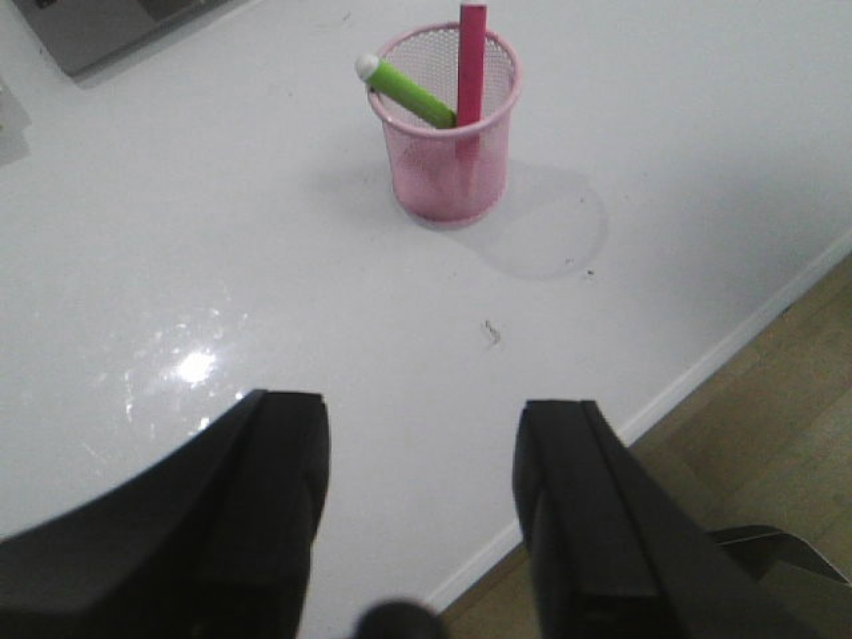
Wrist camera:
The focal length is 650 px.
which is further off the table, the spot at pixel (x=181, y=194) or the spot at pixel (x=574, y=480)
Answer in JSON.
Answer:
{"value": "spot at pixel (x=574, y=480)"}
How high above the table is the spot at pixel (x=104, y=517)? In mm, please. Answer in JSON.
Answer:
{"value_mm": 303}
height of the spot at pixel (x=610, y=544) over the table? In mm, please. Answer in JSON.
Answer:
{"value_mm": 293}
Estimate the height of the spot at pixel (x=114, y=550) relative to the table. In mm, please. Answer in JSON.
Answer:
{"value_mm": 308}
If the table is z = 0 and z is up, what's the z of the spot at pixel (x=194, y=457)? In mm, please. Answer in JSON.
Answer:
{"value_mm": 291}
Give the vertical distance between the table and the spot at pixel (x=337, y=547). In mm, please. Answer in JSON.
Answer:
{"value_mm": 0}
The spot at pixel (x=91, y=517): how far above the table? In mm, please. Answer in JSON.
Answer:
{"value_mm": 303}
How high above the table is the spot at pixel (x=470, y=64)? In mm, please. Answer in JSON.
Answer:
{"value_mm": 92}
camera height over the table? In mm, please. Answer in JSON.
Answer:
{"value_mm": 379}
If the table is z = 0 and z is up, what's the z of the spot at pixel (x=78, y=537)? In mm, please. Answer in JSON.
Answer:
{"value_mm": 306}
